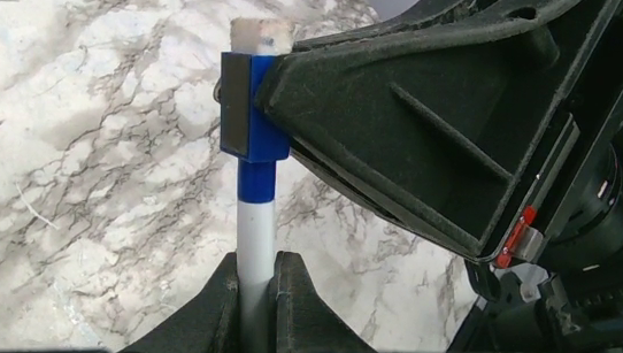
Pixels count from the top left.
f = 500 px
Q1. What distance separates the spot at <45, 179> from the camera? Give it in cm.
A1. approximately 33.8 cm

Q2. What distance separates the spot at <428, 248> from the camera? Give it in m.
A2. approximately 0.549 m

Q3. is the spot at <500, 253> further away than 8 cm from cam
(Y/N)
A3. Y

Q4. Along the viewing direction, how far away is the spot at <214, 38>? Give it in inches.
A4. approximately 20.2 in

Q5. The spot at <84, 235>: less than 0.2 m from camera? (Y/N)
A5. N

